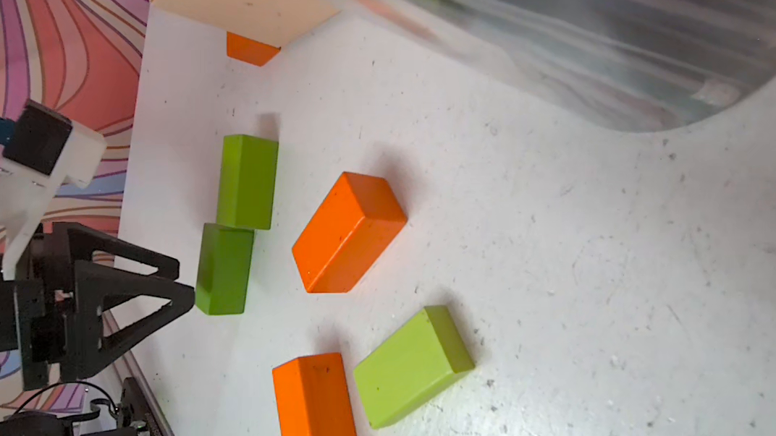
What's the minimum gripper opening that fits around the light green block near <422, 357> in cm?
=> 3.2 cm
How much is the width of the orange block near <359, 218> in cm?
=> 3.9 cm
